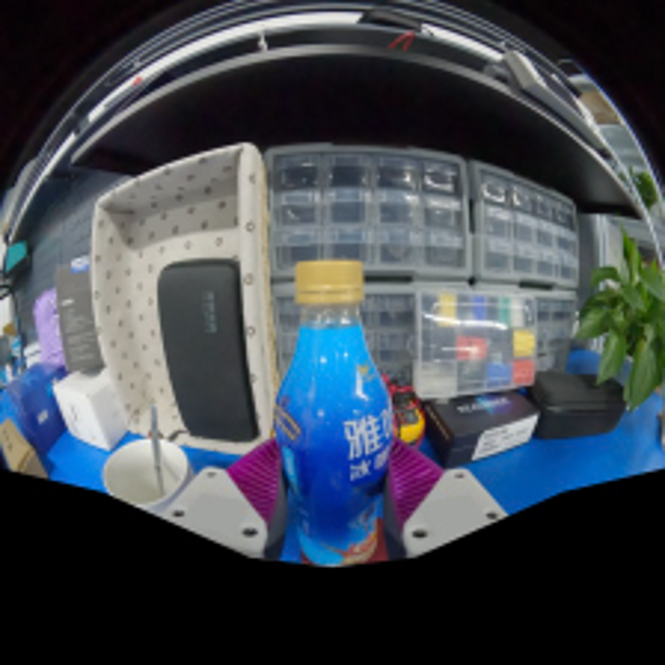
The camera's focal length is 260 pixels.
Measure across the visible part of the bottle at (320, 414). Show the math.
Physical size ≈ 4.6 cm
Edges: (277, 414), (390, 414)
Apparent size = 390 − 277 = 113 px
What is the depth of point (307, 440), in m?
0.092
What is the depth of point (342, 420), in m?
0.091
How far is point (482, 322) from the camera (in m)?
0.292
